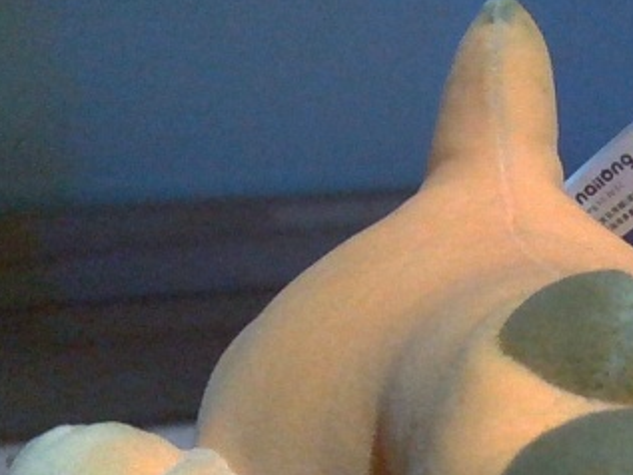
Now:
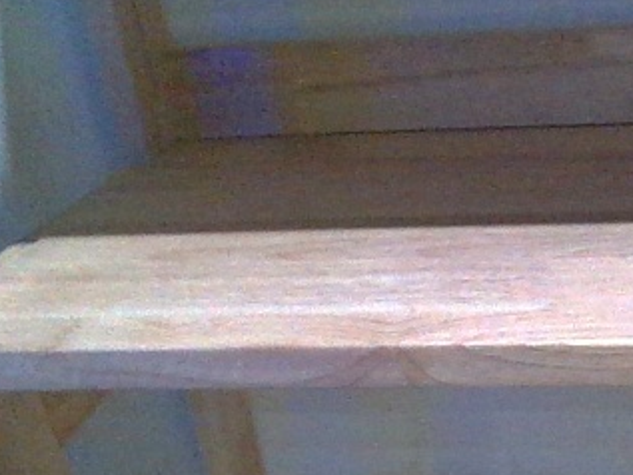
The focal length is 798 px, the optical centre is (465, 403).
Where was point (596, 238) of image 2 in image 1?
hidden
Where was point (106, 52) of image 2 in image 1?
out of view
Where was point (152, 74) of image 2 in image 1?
out of view
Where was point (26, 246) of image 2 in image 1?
out of view
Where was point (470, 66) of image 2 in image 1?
[154, 240]
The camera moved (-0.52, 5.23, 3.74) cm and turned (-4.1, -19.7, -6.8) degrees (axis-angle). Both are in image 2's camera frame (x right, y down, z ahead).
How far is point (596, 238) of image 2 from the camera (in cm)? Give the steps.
Same point in image 1: hidden, so can't triangulate
Depth by eye ≈ 31.8 cm
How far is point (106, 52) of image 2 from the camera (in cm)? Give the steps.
Same point in image 1: out of view, so can't triangulate
Depth by eye ≈ 45.3 cm
